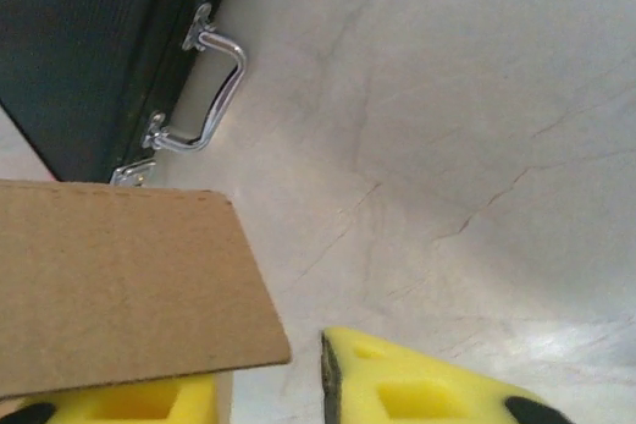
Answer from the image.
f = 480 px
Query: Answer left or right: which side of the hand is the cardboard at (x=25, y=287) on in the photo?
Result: left
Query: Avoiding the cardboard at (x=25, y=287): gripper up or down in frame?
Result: down
